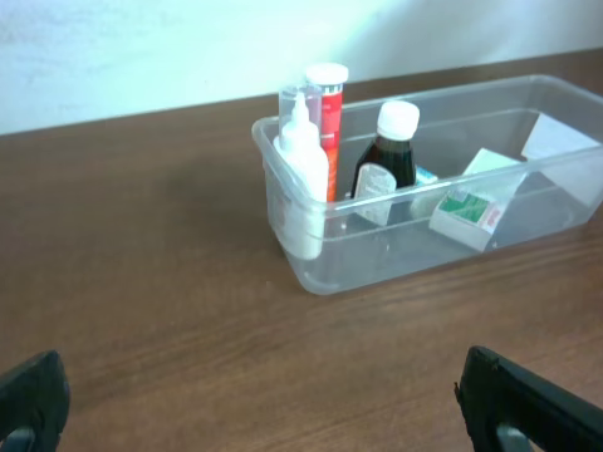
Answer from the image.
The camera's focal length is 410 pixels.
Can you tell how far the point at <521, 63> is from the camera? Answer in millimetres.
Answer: 761 mm
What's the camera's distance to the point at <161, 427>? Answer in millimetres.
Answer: 243 mm
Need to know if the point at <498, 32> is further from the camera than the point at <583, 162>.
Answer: yep
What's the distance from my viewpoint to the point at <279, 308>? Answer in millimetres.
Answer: 318 mm
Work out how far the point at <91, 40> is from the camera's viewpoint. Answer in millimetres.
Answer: 492 mm
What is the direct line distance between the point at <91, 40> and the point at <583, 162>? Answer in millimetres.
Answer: 541 mm
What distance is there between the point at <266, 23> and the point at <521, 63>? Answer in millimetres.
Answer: 484 mm
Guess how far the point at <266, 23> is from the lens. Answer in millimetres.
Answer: 565 mm
